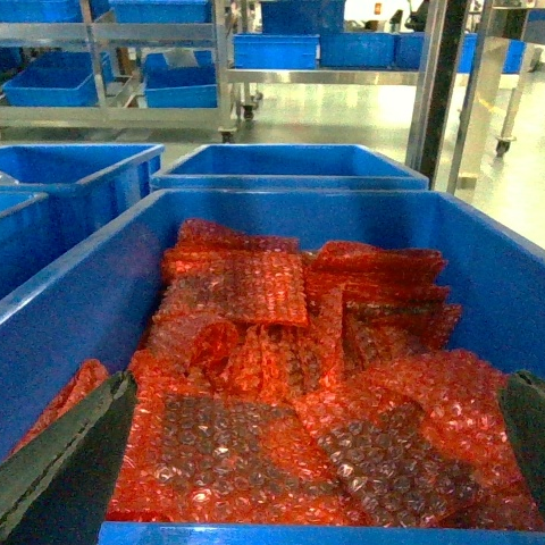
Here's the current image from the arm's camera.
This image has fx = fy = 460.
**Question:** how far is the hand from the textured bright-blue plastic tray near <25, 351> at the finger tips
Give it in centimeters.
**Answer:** 20.6 cm

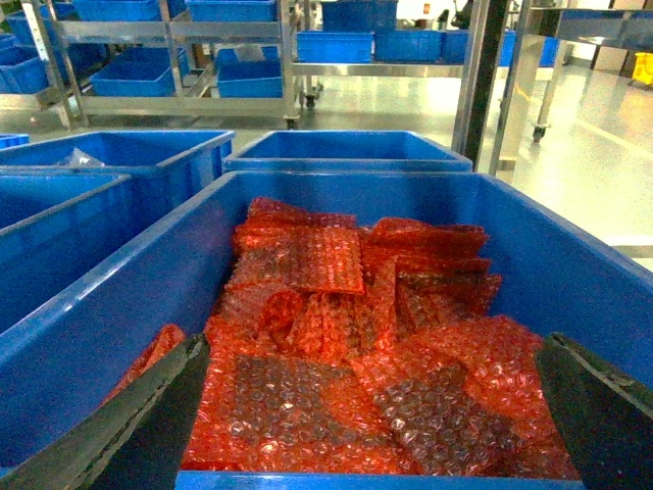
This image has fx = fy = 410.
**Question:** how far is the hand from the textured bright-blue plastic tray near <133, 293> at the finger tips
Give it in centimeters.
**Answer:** 22.4 cm

